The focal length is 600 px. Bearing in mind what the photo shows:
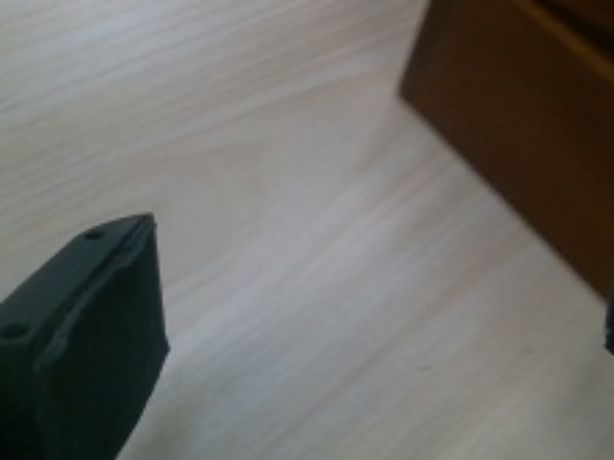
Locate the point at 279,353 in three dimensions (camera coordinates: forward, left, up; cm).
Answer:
(13.6, 0.6, -2.8)

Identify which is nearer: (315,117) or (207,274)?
(207,274)

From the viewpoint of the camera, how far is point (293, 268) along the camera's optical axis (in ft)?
0.48

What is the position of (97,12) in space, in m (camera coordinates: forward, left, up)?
(0.180, 0.063, 0.066)

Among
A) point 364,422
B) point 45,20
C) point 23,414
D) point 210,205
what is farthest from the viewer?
point 45,20

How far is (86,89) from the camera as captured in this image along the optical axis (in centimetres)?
16.5

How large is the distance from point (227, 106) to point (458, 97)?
0.211 ft

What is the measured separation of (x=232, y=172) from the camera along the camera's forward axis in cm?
15.9

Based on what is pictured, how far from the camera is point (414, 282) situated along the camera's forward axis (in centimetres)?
14.9

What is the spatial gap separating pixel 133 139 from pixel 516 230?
0.346 feet

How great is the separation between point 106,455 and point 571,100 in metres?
0.12

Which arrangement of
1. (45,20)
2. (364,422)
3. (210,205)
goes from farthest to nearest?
(45,20)
(210,205)
(364,422)

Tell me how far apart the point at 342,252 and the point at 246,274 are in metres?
0.03

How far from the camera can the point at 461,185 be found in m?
0.17

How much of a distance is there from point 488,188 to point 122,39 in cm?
11.5

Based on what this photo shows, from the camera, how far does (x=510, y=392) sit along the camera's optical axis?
0.14 meters

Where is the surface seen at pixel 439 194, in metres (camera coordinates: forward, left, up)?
(0.164, -0.037, 0.010)

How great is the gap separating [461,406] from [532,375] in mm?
20

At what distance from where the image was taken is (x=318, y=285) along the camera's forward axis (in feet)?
0.48

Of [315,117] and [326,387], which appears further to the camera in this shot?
[315,117]

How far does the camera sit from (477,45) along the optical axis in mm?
146

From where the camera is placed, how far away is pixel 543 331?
14.7 cm

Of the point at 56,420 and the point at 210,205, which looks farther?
the point at 210,205
